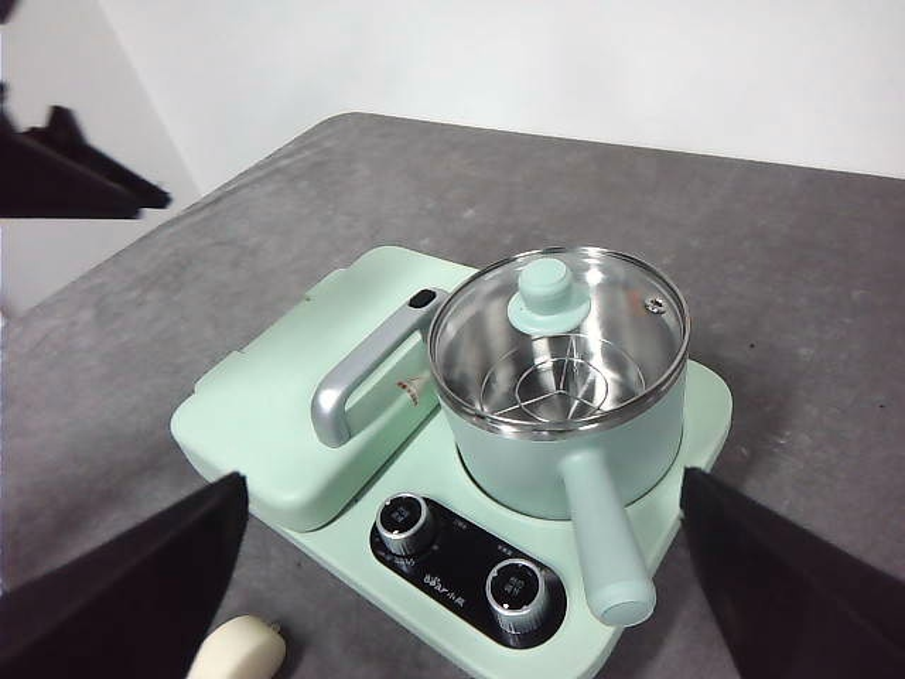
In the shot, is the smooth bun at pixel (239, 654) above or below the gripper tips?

Below

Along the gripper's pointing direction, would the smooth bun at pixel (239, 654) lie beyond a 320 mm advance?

Nope

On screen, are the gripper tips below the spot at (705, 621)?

Nope

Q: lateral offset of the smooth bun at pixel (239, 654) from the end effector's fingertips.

Left by 5.4 in

